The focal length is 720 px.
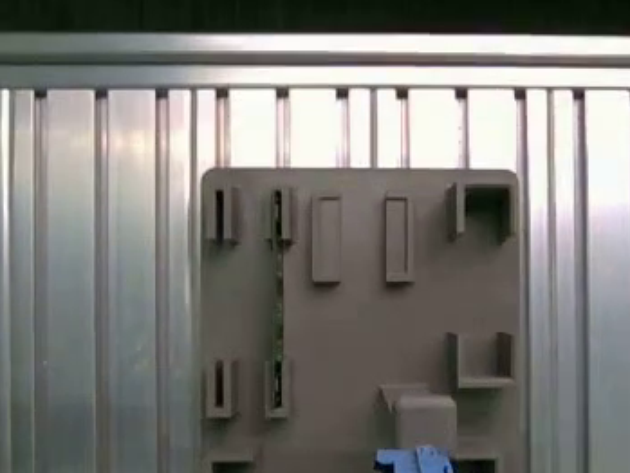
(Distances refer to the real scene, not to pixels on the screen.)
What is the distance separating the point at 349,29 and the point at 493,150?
0.915m

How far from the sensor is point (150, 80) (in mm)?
492

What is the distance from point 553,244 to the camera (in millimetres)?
468

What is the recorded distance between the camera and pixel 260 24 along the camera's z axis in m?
1.348

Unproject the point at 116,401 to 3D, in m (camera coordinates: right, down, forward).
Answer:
(-0.129, 0.108, 0.471)

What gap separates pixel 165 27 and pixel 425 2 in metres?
0.471

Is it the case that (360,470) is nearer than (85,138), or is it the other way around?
(360,470)

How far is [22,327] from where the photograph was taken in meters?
0.480

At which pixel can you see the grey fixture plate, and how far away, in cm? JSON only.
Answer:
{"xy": [351, 322], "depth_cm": 45.7}

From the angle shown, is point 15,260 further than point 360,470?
Yes

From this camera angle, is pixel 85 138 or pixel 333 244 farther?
pixel 85 138

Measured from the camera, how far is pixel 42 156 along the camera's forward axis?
0.492 metres

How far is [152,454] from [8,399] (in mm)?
100

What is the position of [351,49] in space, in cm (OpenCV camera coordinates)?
(2.5, -12.2, 48.5)

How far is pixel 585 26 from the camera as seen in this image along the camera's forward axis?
51.43 inches

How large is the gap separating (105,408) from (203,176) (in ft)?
0.541

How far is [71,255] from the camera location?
0.483 meters

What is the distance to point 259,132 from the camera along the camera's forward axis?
48.5 centimetres
